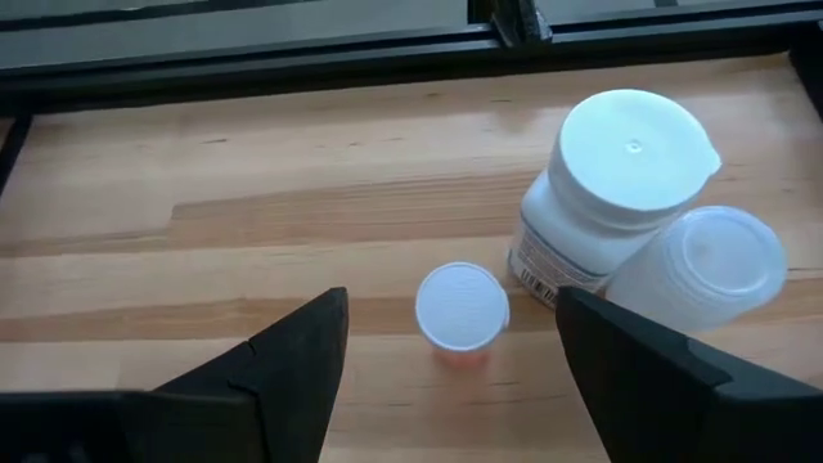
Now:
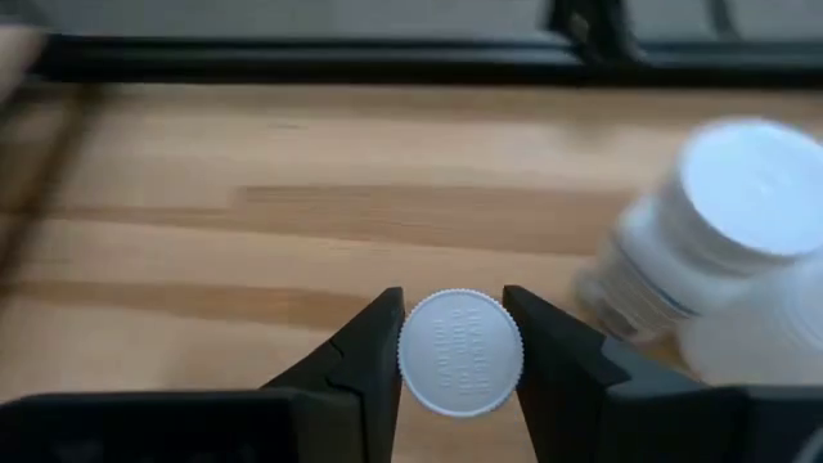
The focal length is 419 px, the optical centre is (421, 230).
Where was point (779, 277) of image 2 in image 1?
[667, 231]
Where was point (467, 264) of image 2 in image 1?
[403, 255]
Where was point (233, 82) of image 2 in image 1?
[163, 102]
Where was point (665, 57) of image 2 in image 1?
[574, 36]
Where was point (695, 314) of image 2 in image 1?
[600, 276]
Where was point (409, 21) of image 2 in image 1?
[334, 24]
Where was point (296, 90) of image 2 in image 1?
[226, 104]
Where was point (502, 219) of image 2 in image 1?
[434, 208]
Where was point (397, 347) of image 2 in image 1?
moved
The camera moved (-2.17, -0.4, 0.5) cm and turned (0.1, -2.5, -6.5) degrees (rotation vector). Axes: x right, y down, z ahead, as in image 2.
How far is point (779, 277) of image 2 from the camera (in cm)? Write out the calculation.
Same point in image 1: (667, 231)
Lens distortion: small
Corrected for the turn = (667, 231) rotated by (-0.1, 2.5, 6.5) degrees = (690, 261)
Parallax in x = 690 − 779 = -89 px
Pixels from centre = 690 − 421 = 269 px
Depth = (focal length × move right − pixels from centre × move ahead) / parallax = (419 × (-2.17) − 269 × 0.5) / (-89) = (-909.23 − 134.5) / (-89) = -1043.73 / (-89) = 11.7 cm
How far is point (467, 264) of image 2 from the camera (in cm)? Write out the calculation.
Same point in image 1: (403, 255)
Lens distortion: small
Corrected for the turn = (403, 255) rotated by (-0.1, 2.5, 6.5) degrees = (419, 255)
Parallax in x = 419 − 467 = -48 px
Pixels from centre = 419 − 421 = -2 px
Depth = (focal length × move right − pixels from centre × move ahead) / parallax = (419 × (-2.17) − (-2) × 0.5) / (-48) = (-909.23 − (-1)) / (-48) = -908.23 / (-48) = 18.9 cm
